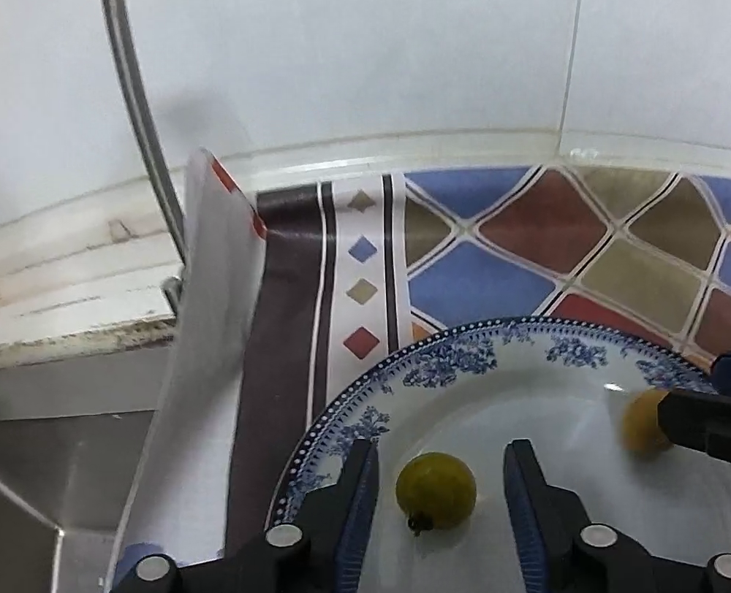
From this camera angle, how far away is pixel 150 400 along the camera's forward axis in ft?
0.78

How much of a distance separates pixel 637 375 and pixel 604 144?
0.578 ft

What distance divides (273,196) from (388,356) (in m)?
0.13

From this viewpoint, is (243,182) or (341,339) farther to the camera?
(243,182)

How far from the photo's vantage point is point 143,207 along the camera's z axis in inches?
11.01

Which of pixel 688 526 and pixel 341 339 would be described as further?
pixel 341 339

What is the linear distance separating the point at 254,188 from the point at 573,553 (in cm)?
25.8

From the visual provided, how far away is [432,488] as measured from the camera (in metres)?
0.14

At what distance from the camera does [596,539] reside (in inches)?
2.49

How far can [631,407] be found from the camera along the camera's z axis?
156mm

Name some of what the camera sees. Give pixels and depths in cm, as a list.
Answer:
- small yellow-green fruit [436,488]: 13.9 cm
- blue-and-white plate [446,365]: 19.5 cm

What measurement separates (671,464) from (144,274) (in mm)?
332

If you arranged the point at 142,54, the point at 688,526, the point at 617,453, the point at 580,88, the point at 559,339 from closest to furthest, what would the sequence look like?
the point at 688,526 → the point at 617,453 → the point at 559,339 → the point at 142,54 → the point at 580,88

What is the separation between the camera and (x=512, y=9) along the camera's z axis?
0.21 meters

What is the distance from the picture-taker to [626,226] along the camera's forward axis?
10.73 inches

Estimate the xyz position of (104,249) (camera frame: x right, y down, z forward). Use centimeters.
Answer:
(-19.3, -3.8, 28.8)

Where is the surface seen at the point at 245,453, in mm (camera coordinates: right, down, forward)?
(-54, 67, 185)

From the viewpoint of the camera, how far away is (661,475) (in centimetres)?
14.5
